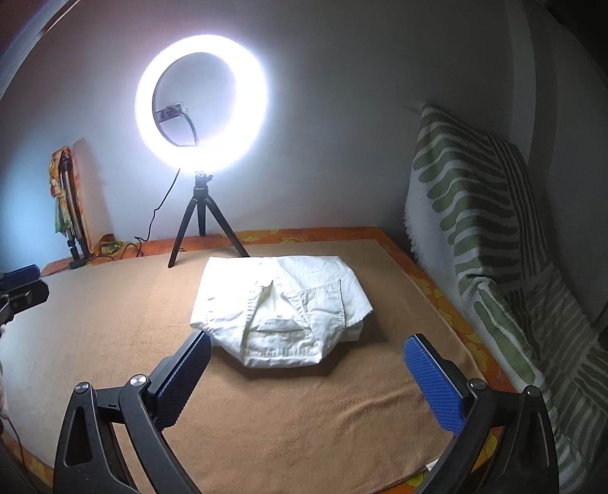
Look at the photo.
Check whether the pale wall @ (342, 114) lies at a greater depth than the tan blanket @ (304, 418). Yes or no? Yes
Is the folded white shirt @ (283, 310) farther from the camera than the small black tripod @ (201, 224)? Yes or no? No
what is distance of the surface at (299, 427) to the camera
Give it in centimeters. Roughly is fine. 22 cm
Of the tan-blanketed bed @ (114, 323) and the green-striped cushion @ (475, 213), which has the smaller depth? The tan-blanketed bed
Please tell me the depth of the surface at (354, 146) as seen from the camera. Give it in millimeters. 457 mm
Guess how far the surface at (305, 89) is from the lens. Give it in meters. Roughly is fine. 0.37 m
